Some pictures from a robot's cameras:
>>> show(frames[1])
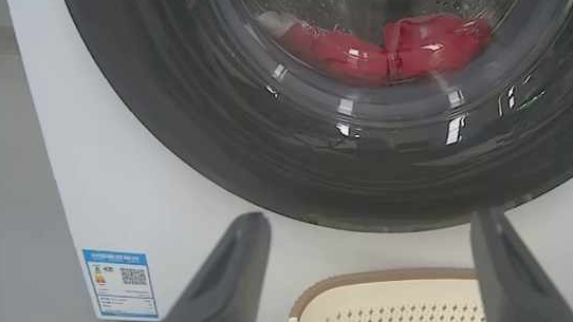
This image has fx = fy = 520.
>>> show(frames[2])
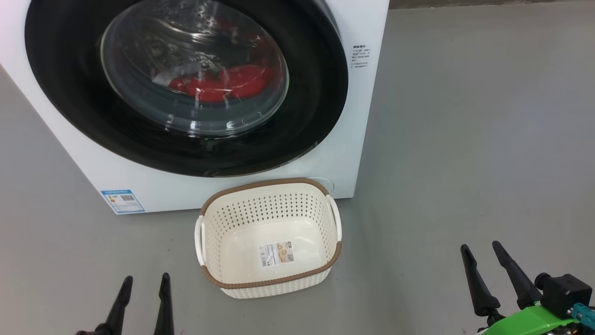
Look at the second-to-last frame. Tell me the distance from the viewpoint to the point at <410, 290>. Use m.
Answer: Roughly 0.567 m
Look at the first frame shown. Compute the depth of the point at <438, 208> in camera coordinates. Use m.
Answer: Roughly 0.477 m
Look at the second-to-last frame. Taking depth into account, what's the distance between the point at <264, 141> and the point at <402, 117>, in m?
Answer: Roughly 0.131 m
